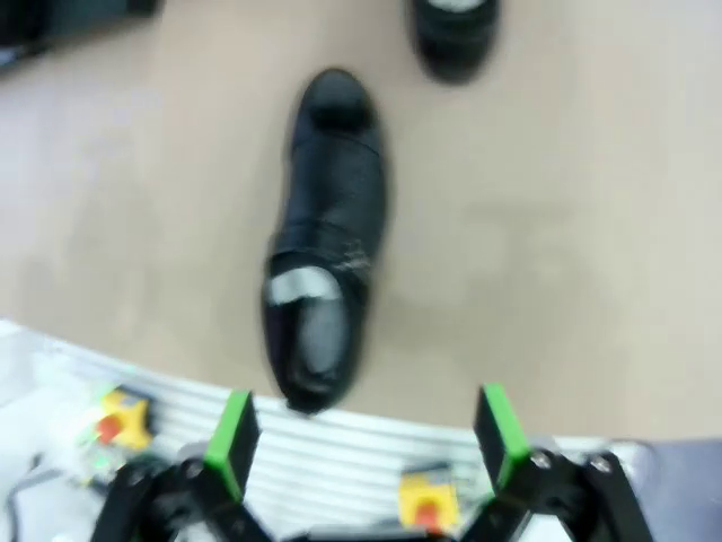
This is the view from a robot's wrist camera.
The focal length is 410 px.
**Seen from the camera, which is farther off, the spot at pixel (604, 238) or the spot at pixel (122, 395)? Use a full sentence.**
Of the spot at pixel (604, 238) and the spot at pixel (122, 395), the one farther from the camera is the spot at pixel (122, 395).

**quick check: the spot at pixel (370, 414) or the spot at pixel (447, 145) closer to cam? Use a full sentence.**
Between the spot at pixel (447, 145) and the spot at pixel (370, 414), the nearer to the camera turns out to be the spot at pixel (447, 145).

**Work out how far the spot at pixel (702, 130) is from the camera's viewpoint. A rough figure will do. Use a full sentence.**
From where the picture was taken, the spot at pixel (702, 130) is about 28 cm away.

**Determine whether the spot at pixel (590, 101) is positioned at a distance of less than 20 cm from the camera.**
no

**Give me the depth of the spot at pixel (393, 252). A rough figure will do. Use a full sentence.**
The distance from the camera to the spot at pixel (393, 252) is 35 cm.

